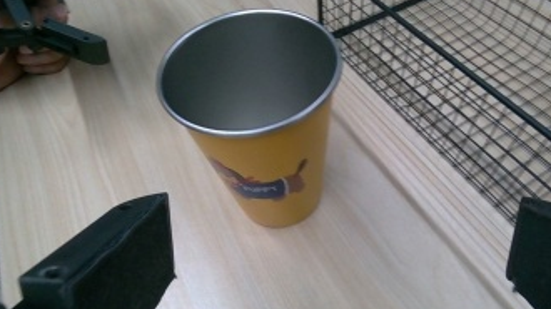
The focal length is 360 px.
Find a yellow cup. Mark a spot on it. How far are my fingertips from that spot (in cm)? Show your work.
Where the fingertips would meet: at (332, 201), depth ~ 11.2 cm
Yellow cup: at (247, 75), depth ~ 21.4 cm
Forward = object depth - fingertip depth = 21.4 - 11.2 = 10.2 cm
Right of the fingertips ~ -4.2 cm
Down from the fingertips ~ -6.8 cm
Distance = sqrt(forward**2 + right**2 + down**2) = sqrt(10.2**2 + (-4.2)**2 + (-6.8)**2) = 13.0 cm
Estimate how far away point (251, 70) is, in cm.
21.2
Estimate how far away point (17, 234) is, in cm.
25.5
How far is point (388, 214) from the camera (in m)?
0.245
